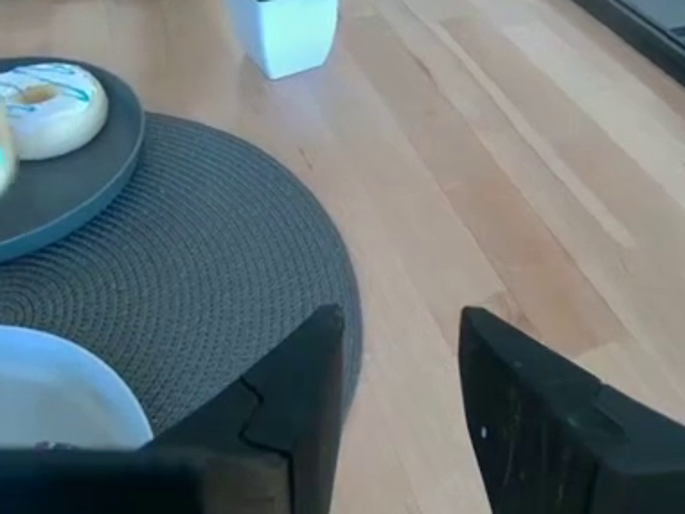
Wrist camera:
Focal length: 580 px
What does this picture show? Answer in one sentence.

A black two-jawed gripper is held over a light wooden table with a round dark woven placemat, a dark plate holding an iced donut, part of a white dish and the bottom of a white container.

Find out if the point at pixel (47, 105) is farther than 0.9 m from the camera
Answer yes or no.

No

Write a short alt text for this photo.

Gripper above a table with a donut

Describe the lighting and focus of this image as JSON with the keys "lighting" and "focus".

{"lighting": "bright, with a soft sheen on the table", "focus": "slightly soft"}

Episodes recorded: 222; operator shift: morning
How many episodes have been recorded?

222 episodes

